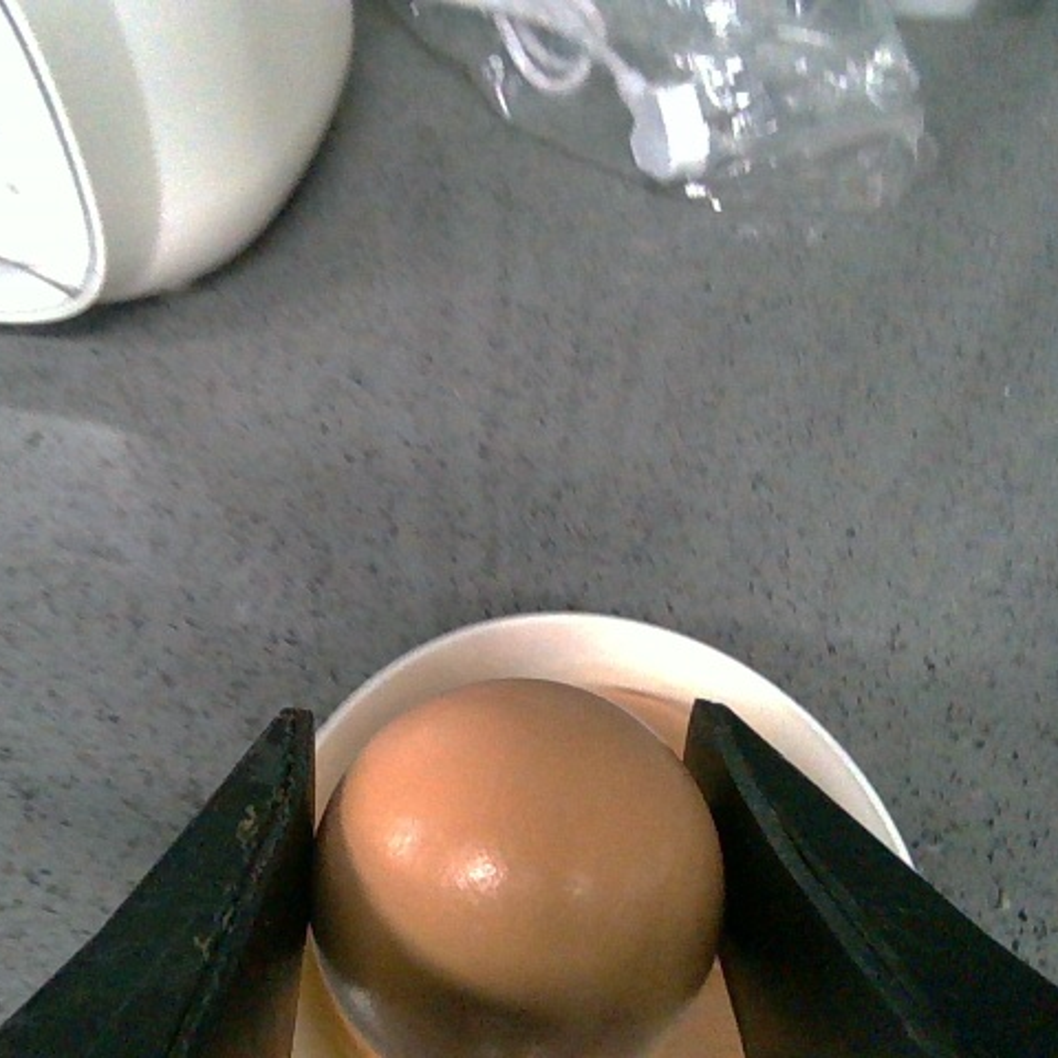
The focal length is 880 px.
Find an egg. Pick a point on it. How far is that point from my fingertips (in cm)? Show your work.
Where the fingertips would meet: pixel (479, 737), depth: about 10.0 cm
Egg: pixel (519, 849), depth: about 8.0 cm
Forward = object depth - fingertip depth = 8.0 - 10.0 = -2.0 cm
Right of the fingertips: about 0.2 cm
Down from the fingertips: about 0.6 cm
Straight-line distance = sqrt(forward^2 + right^2 + down^2) = sqrt((-2.0)^2 + 0.2^2 + 0.6^2) = 2.1 cm
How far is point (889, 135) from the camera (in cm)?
32.1
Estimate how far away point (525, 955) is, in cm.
7.7
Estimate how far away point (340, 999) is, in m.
0.086
